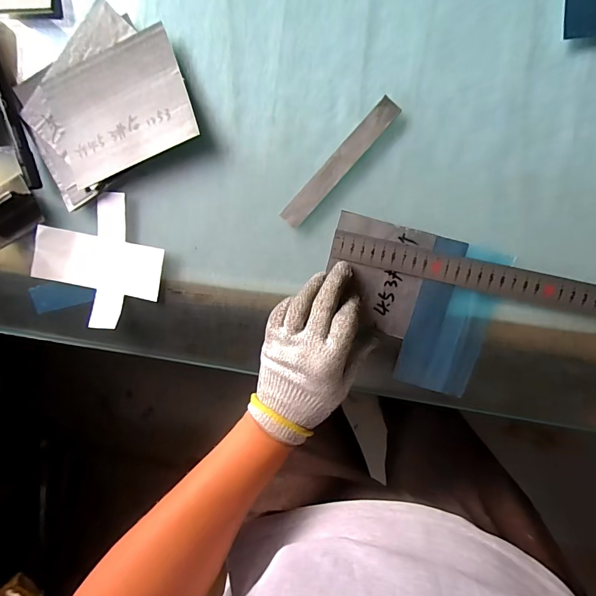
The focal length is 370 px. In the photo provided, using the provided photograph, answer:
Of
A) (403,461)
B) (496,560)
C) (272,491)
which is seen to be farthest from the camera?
(403,461)

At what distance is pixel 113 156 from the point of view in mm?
369

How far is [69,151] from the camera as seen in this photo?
0.38m

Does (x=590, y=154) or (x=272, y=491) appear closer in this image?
(x=590, y=154)

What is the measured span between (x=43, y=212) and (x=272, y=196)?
0.819ft

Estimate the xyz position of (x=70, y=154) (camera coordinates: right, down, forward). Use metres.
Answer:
(-0.234, -0.148, 0.377)

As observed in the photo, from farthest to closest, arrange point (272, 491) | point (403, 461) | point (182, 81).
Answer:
point (403, 461)
point (272, 491)
point (182, 81)

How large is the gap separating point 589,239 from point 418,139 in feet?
0.59

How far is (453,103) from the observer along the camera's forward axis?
1.108 feet

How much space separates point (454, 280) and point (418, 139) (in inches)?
5.36

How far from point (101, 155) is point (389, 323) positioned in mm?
333

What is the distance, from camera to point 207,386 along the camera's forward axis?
1.34m

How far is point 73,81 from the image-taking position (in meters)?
0.36

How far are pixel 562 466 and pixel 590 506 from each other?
0.456 ft

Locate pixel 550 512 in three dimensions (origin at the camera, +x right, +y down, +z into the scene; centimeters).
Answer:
(88.4, 75.2, 128.7)

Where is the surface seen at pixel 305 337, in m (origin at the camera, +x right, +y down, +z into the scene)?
(0.007, 0.036, 0.327)

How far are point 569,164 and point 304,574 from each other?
396 millimetres

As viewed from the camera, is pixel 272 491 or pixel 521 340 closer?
pixel 521 340

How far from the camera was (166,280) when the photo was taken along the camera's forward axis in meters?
0.39

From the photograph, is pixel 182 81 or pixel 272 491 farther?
pixel 272 491

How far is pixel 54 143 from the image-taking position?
0.38 metres

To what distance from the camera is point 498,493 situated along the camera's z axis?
443mm

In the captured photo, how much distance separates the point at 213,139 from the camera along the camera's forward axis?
1.191 feet
